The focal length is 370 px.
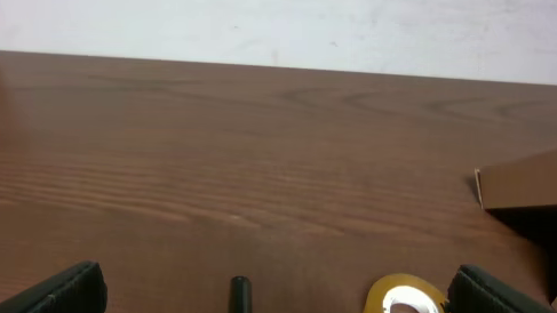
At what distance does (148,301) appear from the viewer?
25.9 centimetres

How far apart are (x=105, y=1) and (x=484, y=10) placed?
56.4cm

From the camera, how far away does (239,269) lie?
0.932ft

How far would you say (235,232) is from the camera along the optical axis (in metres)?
0.314

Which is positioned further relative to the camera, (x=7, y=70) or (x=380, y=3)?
(x=7, y=70)

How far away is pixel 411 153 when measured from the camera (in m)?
0.416

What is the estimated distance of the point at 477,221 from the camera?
33.3cm

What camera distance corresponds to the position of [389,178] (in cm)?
37.9

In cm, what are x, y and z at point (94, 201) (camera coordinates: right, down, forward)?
(-17.0, 4.2, 33.9)

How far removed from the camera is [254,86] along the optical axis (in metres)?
0.546

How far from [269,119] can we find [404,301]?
0.916ft

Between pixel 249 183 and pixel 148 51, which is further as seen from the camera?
pixel 148 51

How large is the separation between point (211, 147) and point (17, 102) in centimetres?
29.2

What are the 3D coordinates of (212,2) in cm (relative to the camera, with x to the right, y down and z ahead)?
(-10.1, -23.3, 55.7)

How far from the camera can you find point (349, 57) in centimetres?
57.9

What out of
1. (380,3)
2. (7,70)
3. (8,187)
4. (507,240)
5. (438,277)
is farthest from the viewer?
(7,70)

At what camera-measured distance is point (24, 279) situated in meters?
0.269

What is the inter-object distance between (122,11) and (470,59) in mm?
544

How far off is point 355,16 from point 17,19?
21.82 inches

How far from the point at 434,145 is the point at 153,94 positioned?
37.3cm

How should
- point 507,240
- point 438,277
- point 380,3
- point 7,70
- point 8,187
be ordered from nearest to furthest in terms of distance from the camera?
point 438,277, point 507,240, point 8,187, point 380,3, point 7,70

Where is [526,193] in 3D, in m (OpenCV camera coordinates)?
(0.193, 0.029, 0.290)

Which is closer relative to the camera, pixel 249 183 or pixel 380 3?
pixel 249 183
